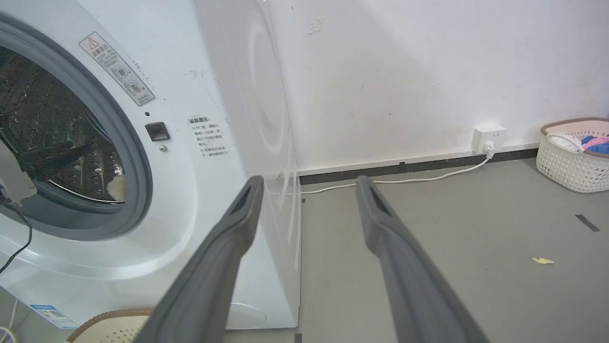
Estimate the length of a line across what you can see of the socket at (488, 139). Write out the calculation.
True size ≈ 10.9 cm
Endpoints: (472, 139), (505, 139)
Apparent size = 505 − 472 = 33 px
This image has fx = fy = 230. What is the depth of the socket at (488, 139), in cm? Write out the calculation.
Depth = focal length × true size ÷ apparent size = 230 × 10.9 ÷ 33 = 76.0 cm
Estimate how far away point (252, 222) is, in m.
0.09
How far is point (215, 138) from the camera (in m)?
0.25
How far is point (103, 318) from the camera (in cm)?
42.6
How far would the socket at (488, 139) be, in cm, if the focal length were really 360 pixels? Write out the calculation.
Depth = focal length × true size ÷ apparent size = 360 × 10.9 ÷ 33 = 118.9 cm
